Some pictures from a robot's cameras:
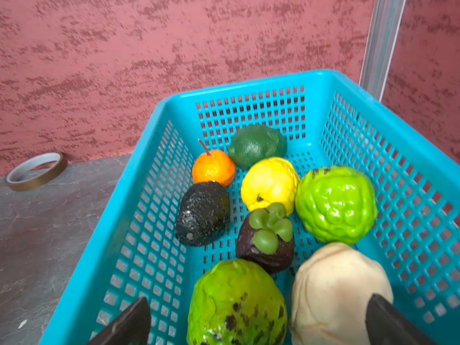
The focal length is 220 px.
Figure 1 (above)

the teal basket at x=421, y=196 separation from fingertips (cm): 16.3
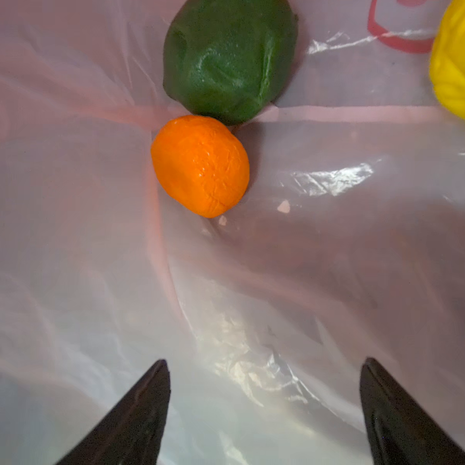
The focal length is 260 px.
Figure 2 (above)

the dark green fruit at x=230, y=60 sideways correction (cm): 1.5 left
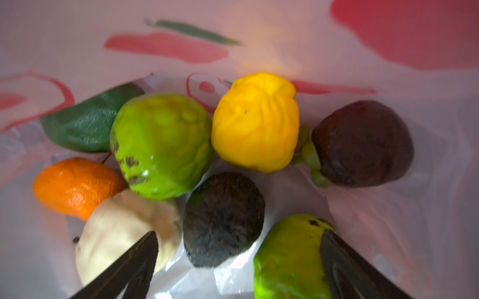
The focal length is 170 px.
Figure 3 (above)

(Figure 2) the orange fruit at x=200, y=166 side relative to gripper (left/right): left
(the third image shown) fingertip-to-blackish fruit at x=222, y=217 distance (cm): 2.0
